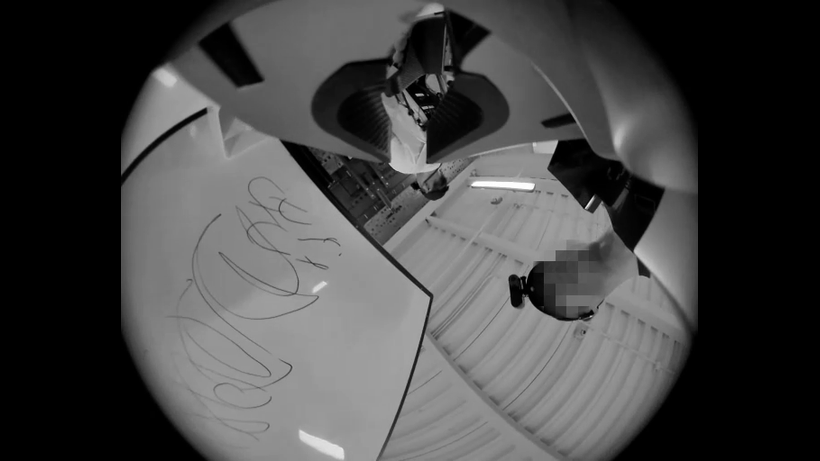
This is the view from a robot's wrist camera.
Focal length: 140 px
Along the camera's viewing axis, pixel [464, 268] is 6 feet out.
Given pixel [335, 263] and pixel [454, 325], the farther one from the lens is pixel [454, 325].
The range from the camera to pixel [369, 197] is 5 feet.
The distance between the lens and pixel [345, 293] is 1 foot.
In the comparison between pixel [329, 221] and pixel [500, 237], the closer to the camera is pixel [329, 221].
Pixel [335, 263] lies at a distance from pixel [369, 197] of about 5 feet.
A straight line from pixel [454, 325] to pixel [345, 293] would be 5 feet long.
